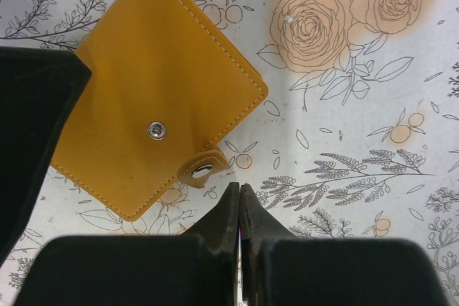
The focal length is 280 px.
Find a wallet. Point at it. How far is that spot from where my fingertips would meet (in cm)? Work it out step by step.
Where the fingertips would meet: at (240, 190), depth: about 14.9 cm
Wallet: at (176, 87), depth: about 12.2 cm
Forward = object depth - fingertip depth = 12.2 - 14.9 = -2.7 cm
Right of the fingertips: about -2.8 cm
Down from the fingertips: about -4.9 cm
Total distance = sqrt(forward^2 + right^2 + down^2) = sqrt((-2.7)^2 + (-2.8)^2 + (-4.9)^2) = 6.3 cm
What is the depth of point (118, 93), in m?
0.12
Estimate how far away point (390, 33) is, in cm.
13.6
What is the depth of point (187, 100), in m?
0.12
